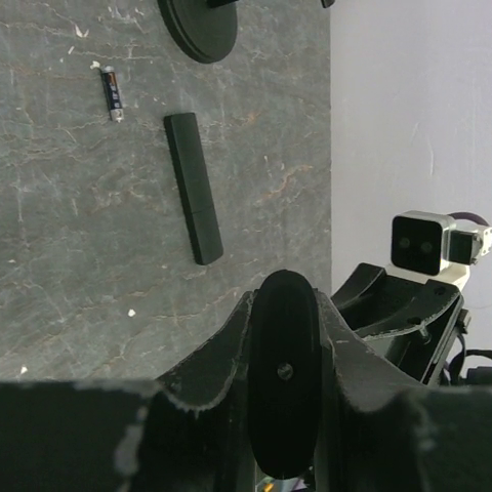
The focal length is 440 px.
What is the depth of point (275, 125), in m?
0.606
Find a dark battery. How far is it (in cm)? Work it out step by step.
Position in the image: (109, 77)
Edges: (106, 67), (118, 121)
Size in the image = √((118 − 106)² + (121 − 67)²) = 55 px
Actual size ≈ 4.2 cm
Distance = focal length × actual size / size in the image = 440 × 4.2 / 55 = 33.6 cm
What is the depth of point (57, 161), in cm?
31.7
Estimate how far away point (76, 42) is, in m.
0.330
